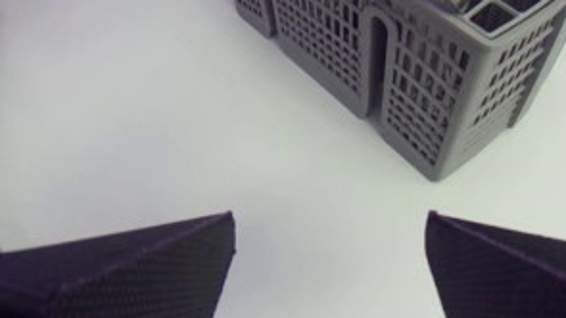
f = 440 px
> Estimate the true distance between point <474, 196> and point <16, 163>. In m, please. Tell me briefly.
Point <474, 196> and point <16, 163> are 0.319 m apart.
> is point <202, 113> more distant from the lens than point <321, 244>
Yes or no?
yes
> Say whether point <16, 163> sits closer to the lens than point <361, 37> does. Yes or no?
no
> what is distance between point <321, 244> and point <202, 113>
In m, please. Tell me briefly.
Point <321, 244> and point <202, 113> sit about 0.120 m from each other.
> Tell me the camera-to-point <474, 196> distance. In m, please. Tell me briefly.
The camera is separated from point <474, 196> by 0.233 m.
